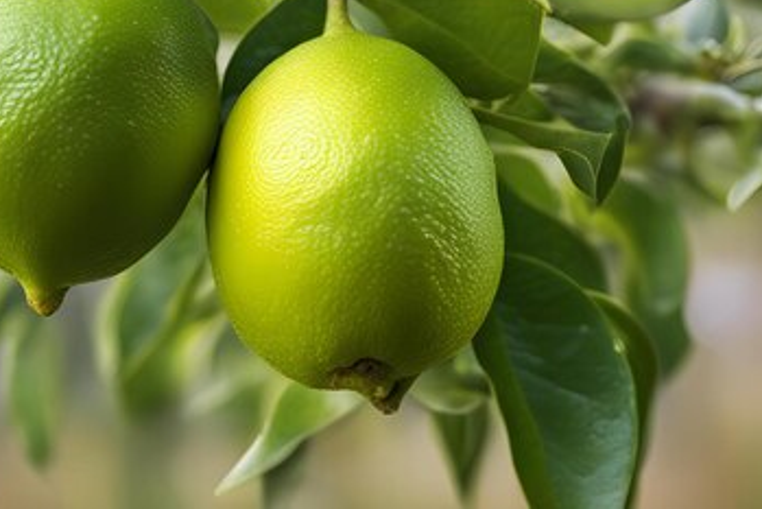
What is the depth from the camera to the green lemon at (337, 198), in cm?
50.5
